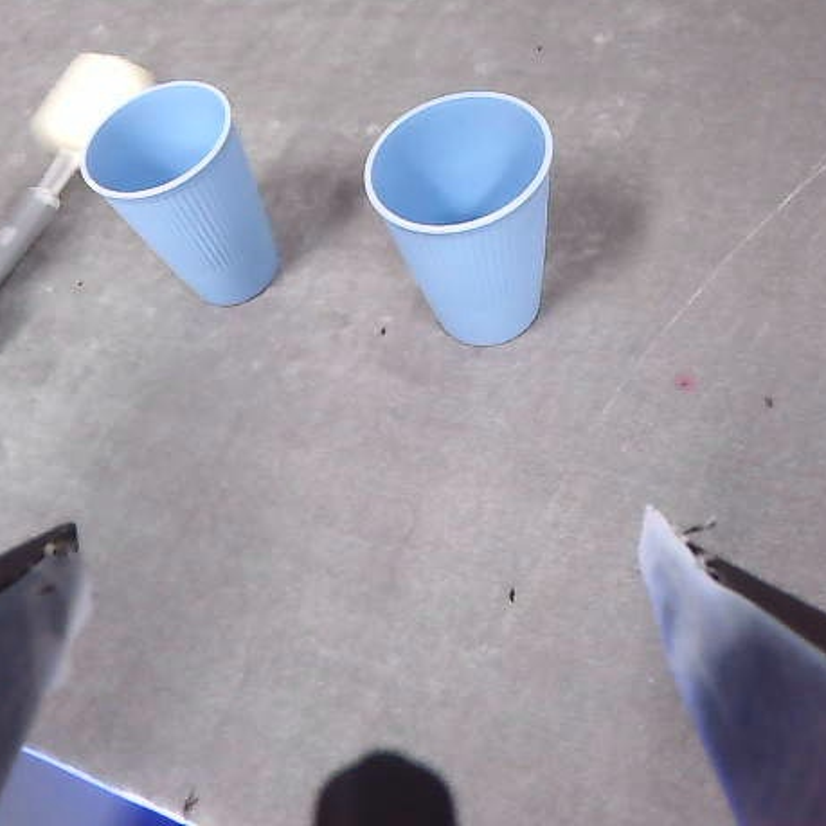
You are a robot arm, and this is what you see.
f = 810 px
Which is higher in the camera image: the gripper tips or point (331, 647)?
the gripper tips
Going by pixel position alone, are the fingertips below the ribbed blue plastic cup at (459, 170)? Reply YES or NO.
YES
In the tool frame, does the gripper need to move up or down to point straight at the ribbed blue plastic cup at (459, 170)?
up
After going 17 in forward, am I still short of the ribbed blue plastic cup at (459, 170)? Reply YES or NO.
NO
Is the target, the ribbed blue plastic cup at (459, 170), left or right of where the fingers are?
right
